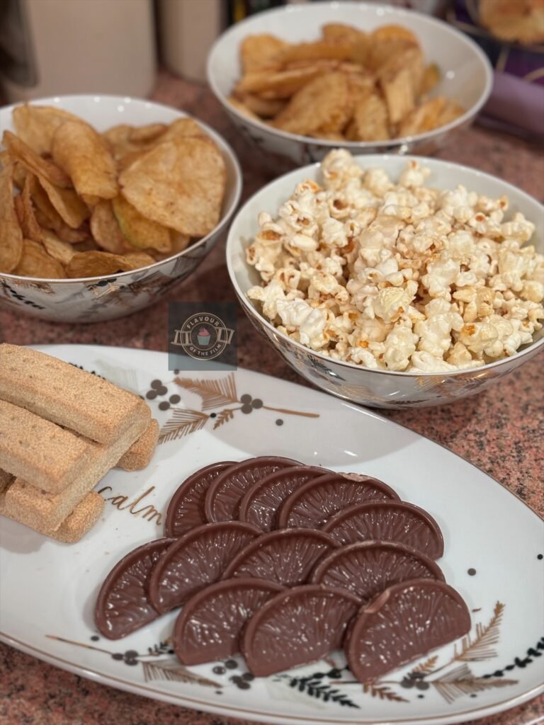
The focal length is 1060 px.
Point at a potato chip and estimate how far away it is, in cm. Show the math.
Position in the image: (178, 185)
Edges: (120, 177), (223, 191)
Span in the image = √((223 - 120)² + (191 - 177)²) = 104 px
Real span ≈ 4.4 cm
Depth = focal length · real span / span in the image = 1060 · 4.4 / 104 = 44.8 cm
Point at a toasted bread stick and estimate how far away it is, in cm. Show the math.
Position in the image: (69, 495)
Edges: (18, 519), (145, 426)
Span in the image = √((145 - 18)² + (519 - 426)²) = 157 px
Real span ≈ 5.6 cm
Depth = focal length · real span / span in the image = 1060 · 5.6 / 157 = 37.8 cm
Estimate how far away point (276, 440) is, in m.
0.42
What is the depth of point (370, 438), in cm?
41.3
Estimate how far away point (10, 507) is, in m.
0.38
